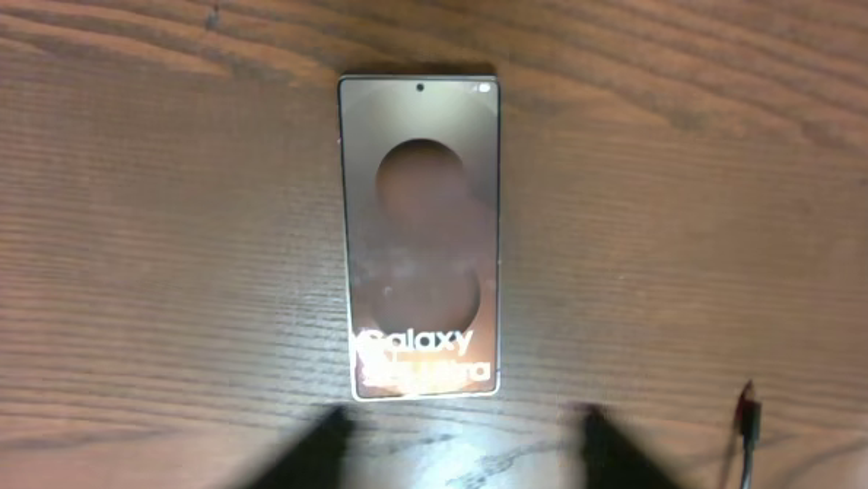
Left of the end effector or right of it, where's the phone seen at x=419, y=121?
Left
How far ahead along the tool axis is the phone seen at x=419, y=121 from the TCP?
About 16.9 centimetres
